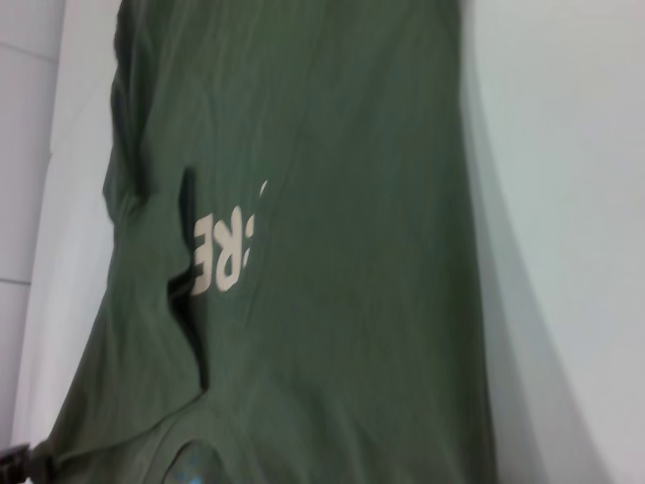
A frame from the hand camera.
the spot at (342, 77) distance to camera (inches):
12.6
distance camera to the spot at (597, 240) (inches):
8.9
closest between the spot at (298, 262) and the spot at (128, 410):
spot at (298, 262)
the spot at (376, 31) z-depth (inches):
11.9
